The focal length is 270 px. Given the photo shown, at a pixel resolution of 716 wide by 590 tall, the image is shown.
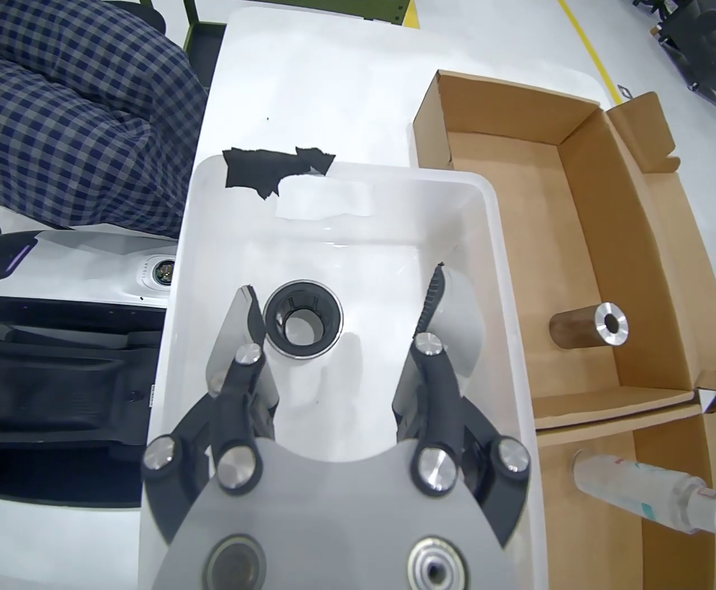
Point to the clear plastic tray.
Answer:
[504, 280]

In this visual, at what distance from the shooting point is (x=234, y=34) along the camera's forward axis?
32.0 cm

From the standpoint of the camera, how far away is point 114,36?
1.134ft

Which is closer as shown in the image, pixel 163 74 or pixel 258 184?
pixel 258 184

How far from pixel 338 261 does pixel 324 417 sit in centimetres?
13.9

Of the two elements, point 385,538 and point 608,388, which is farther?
point 608,388

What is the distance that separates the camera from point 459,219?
209 millimetres

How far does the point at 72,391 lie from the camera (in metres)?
0.45

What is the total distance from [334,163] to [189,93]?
1.447ft

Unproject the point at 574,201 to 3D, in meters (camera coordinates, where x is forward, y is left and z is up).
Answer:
(0.319, -0.283, 0.106)

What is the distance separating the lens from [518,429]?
0.481 ft

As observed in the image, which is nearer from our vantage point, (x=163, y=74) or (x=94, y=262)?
(x=163, y=74)

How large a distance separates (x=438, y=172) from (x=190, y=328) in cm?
18.5

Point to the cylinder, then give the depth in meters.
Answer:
[593,331], 0.223 meters

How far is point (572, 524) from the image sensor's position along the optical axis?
223 mm

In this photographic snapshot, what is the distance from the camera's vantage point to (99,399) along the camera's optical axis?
461mm

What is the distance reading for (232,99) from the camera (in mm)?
294

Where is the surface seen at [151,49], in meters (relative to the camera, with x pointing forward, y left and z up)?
(0.373, 0.302, 0.362)

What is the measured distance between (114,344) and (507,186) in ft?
2.42
